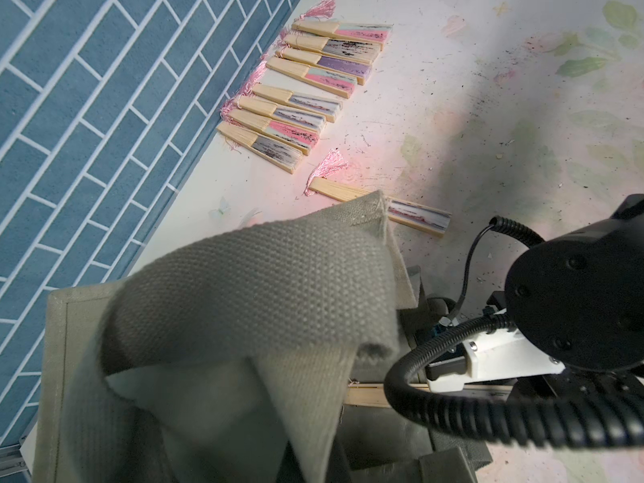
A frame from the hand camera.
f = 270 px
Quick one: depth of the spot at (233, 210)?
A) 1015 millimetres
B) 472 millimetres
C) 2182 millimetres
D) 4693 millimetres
B)
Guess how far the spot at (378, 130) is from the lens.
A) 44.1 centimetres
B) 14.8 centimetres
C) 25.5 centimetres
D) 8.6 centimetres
A)
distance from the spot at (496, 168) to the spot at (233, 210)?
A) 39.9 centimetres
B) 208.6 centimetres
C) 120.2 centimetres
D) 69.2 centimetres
A)
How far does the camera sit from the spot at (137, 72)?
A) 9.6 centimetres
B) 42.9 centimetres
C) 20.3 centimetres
B)
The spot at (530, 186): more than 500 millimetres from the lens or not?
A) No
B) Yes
A)
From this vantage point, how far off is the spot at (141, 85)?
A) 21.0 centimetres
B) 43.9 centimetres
B)
